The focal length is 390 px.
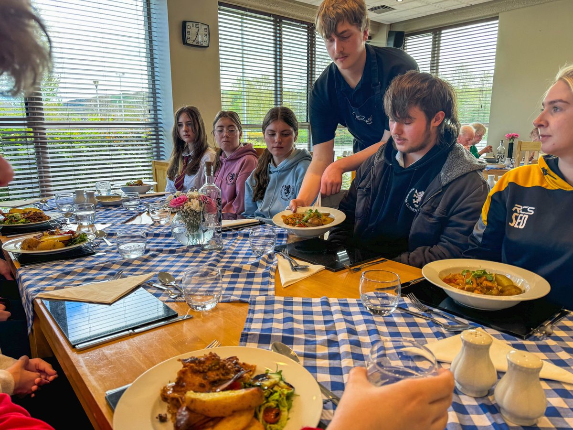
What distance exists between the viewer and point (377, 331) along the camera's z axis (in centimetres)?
87

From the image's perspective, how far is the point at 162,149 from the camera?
4832 millimetres

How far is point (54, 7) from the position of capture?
3789 mm

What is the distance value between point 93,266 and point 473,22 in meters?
6.86

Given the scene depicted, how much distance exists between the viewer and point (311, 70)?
20.8 feet

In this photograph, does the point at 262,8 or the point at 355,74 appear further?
the point at 262,8

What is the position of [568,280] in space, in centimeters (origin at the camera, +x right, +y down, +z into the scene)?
(88, 20, 121)

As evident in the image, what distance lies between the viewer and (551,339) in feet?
2.72

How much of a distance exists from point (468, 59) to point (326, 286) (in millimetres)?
6571

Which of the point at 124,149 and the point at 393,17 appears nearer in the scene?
the point at 124,149

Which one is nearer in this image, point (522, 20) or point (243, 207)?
point (243, 207)

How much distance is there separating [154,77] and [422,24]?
4.71 meters

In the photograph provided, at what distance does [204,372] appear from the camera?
65 cm

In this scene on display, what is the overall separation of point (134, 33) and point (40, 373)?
428cm

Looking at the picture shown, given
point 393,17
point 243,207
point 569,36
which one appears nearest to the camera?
point 243,207

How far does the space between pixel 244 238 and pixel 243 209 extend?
1269 mm

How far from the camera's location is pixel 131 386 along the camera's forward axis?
0.62 m

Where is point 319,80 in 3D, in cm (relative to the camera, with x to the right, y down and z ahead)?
(20, -80, 231)

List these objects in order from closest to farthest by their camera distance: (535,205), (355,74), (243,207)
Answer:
(535,205)
(355,74)
(243,207)

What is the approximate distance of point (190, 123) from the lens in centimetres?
335

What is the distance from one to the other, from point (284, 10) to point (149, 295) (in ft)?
18.5

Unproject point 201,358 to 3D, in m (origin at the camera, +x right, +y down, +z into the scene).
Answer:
(-0.15, 0.25, 0.69)

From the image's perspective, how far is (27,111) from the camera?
385 centimetres
